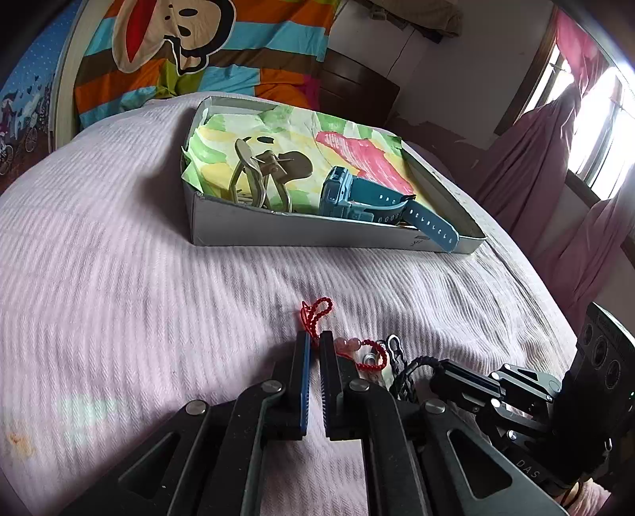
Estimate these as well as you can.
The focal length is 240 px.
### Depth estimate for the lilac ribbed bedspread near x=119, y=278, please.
7.9 cm.

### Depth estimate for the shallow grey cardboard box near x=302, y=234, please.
15.2 cm.

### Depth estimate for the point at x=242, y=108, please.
26.5 cm.

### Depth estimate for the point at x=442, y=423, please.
5.8 cm.

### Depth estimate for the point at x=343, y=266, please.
16.7 cm.

